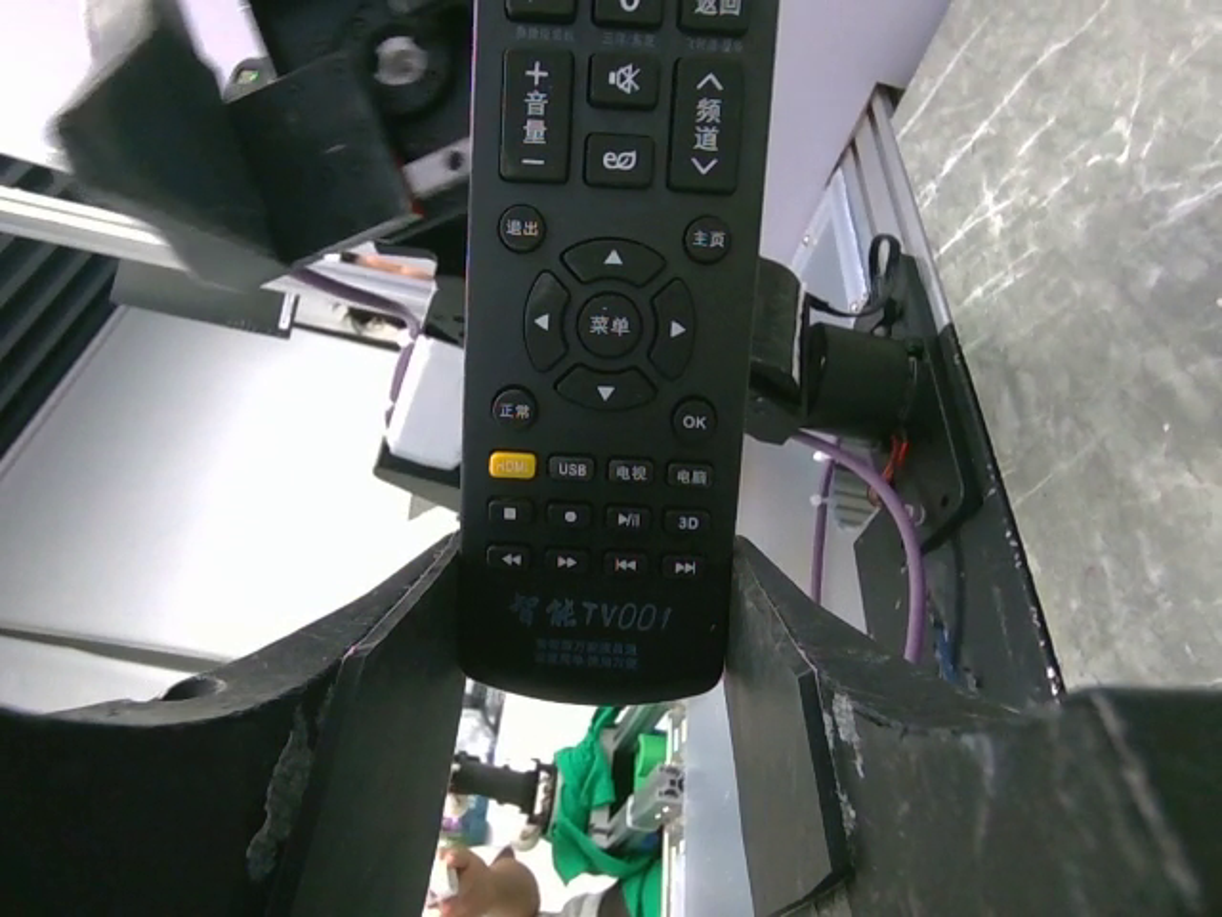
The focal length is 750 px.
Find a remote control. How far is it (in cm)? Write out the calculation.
Position in the image: (621, 113)
Edges: (467, 345), (747, 354)
Span in pixels = √((747 − 467)² + (354 − 345)²) = 280 px
True span ≈ 4.5 cm
Distance from the camera = focal length × true span / span in pixels = 750 × 4.5 / 280 = 12.1 cm
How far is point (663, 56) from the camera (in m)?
0.11
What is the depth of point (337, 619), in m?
0.10
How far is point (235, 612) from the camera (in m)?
3.08
